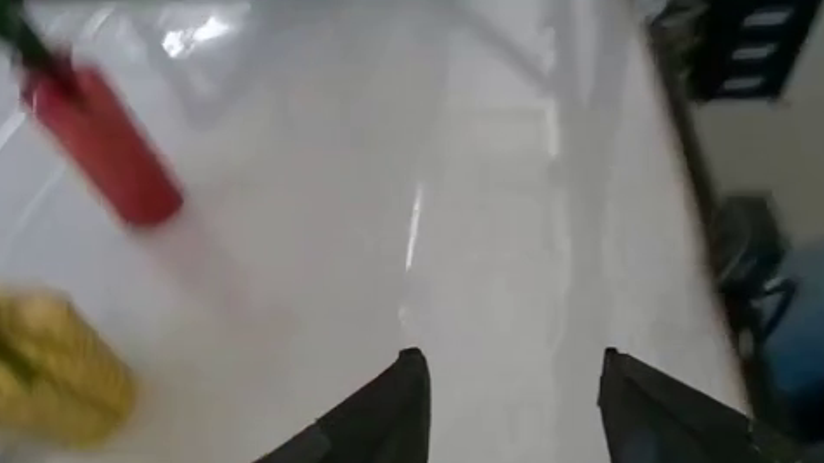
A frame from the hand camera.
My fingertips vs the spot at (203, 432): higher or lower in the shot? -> higher
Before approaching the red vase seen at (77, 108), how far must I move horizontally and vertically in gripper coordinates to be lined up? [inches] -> 10.8 in left, 1.4 in up
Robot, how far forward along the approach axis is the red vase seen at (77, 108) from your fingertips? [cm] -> 29.5 cm
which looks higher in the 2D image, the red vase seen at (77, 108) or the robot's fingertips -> the red vase seen at (77, 108)
